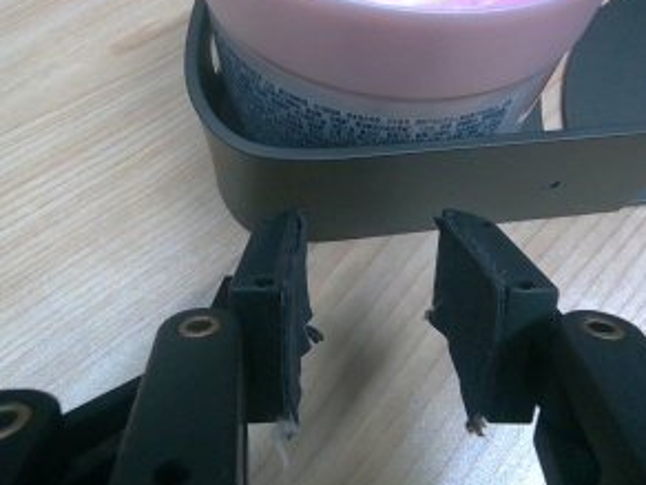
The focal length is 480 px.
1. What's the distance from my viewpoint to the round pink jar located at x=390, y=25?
approximately 8.0 cm
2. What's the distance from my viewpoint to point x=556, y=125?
approximately 15.9 cm
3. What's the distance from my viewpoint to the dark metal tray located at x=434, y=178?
approximately 11.5 cm
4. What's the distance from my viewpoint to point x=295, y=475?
approximately 11.3 cm
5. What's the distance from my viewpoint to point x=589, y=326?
approximately 6.9 cm
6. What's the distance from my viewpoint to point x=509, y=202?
approximately 13.1 cm
